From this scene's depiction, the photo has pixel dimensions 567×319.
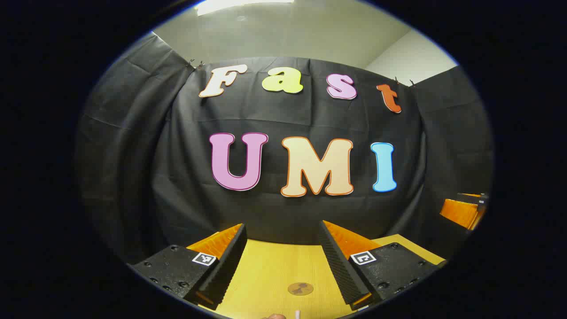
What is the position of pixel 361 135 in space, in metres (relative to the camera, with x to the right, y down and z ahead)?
(0.380, -0.148, 0.605)

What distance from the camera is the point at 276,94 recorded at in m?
0.63

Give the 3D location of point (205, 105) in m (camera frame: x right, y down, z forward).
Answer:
(-0.424, -0.355, 0.638)

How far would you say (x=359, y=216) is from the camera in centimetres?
58.6

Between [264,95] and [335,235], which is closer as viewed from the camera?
[335,235]

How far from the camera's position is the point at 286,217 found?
601 mm

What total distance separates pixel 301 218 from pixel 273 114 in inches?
22.01

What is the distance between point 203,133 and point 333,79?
31.03 inches

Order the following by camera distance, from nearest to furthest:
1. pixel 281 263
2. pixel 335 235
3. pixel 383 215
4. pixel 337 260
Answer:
pixel 337 260
pixel 335 235
pixel 281 263
pixel 383 215

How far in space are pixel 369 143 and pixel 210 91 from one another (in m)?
0.94

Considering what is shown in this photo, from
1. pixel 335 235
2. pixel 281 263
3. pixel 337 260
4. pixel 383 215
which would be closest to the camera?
pixel 337 260

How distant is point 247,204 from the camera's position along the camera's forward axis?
0.60m

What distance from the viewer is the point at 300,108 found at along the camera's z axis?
623 millimetres

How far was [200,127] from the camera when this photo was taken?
0.63 m

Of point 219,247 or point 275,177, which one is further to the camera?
point 275,177

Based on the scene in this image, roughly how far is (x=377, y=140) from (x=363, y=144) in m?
0.10

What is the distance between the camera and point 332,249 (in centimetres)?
8.7

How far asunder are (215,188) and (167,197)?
0.31m

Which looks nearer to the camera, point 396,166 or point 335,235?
point 335,235

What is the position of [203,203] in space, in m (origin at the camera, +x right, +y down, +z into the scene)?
(-0.405, 0.236, 0.610)

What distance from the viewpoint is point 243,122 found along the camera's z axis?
24.45 inches

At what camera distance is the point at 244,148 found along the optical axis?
0.61 metres

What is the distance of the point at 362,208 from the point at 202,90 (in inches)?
45.88
